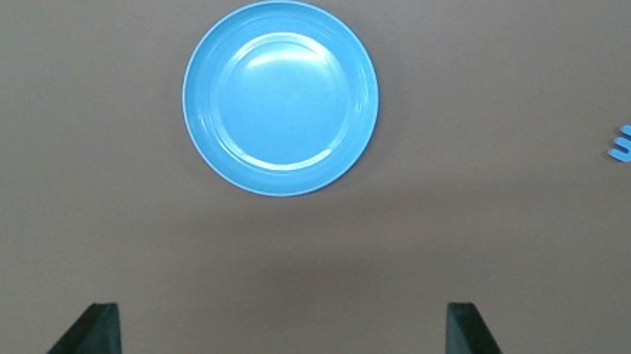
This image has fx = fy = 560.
The alignment correction needed for the blue plate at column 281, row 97 in the gripper's own frame is 30 mm to the left and 35 mm up.
The gripper's remaining advance to be level with the blue plate is 416 mm.
